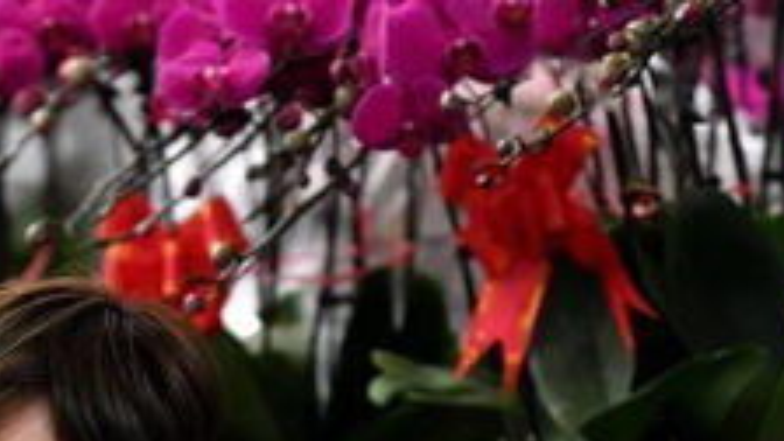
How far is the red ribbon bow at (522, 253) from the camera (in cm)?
735.8
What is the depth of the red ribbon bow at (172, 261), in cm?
755.7
